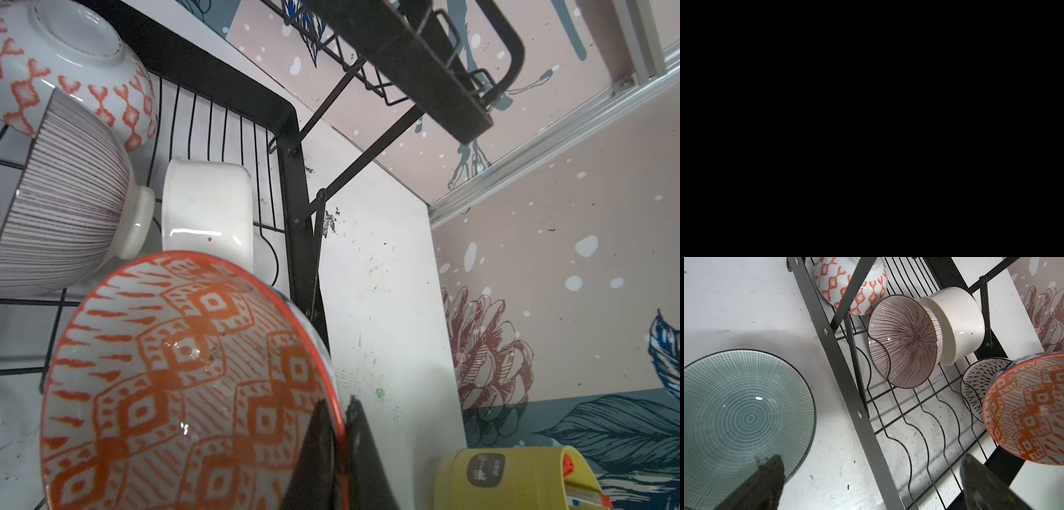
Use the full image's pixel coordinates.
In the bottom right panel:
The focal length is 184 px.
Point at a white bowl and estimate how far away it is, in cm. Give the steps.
Location: (961, 325)
Edges: (943, 289), (966, 355)
Size in pixels = √((966 - 943)² + (355 - 289)²) = 70 px
Real size ≈ 9.4 cm
Distance from the camera = focal length × real size / size in pixels = 184 × 9.4 / 70 = 24.7 cm
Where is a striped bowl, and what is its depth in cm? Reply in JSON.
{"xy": [903, 341], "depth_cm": 27.7}
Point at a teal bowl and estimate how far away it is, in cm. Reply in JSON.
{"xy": [726, 421], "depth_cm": 17.7}
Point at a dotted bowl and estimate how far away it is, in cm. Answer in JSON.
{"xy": [976, 382], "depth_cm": 33.1}
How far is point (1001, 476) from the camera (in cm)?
26.1
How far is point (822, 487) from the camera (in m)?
0.212
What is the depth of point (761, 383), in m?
0.188
